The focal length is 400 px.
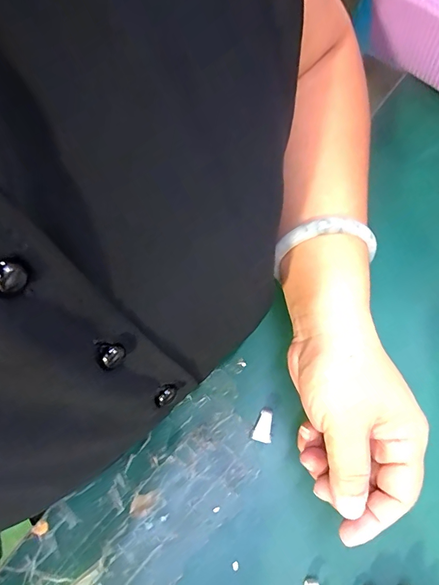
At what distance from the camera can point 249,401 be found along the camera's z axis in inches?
11.05

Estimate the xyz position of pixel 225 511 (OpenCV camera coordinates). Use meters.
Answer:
(0.004, 0.147, 0.255)

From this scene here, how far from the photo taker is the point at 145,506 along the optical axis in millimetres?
258

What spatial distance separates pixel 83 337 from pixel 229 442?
0.526 feet

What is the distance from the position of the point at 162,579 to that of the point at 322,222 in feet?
0.80

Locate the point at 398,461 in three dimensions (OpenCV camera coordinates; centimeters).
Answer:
(9.5, 9.0, 19.7)

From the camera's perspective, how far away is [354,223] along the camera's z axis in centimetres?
24.1

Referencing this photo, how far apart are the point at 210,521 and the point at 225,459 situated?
0.134ft

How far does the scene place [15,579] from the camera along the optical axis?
0.814 feet

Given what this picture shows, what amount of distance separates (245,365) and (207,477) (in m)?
0.08

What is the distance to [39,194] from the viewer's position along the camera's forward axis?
13.1cm

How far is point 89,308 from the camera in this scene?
145mm

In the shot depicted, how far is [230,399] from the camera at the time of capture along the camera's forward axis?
28.0cm

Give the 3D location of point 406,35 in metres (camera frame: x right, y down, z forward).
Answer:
(0.154, -0.207, 0.338)

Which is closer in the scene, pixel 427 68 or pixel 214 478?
pixel 214 478

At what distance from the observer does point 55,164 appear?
0.435 ft

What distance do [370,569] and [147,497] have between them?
15.5 cm

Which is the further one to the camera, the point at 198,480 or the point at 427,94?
the point at 427,94

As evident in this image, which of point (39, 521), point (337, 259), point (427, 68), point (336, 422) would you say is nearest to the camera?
point (336, 422)

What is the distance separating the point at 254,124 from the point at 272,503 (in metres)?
0.23

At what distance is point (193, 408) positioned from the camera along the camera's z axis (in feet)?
0.92

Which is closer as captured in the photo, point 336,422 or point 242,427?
point 336,422

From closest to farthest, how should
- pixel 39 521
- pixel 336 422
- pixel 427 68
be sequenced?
pixel 336 422
pixel 39 521
pixel 427 68
